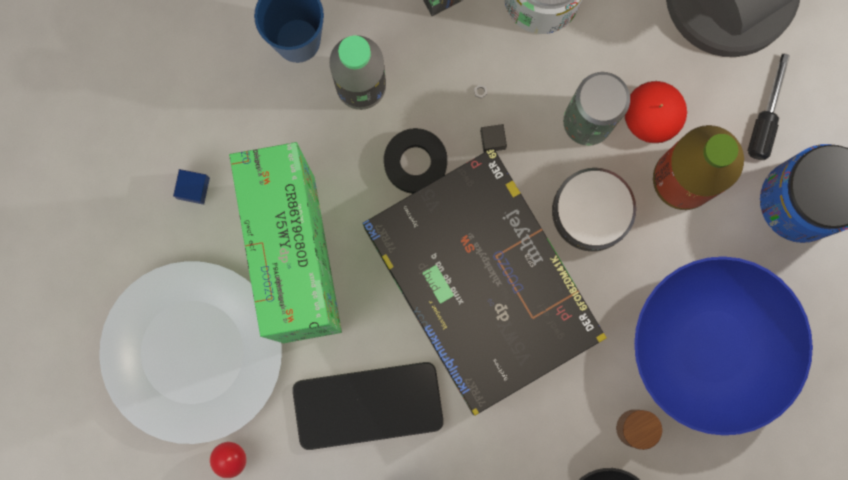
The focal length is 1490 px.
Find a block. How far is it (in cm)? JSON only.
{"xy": [191, 186], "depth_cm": 154.4}
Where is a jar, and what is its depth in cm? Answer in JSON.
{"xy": [808, 194], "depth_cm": 145.0}
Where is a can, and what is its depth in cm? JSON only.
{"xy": [594, 209], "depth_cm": 153.7}
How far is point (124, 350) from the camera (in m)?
1.55
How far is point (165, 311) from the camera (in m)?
1.56
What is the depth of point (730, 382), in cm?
155.1
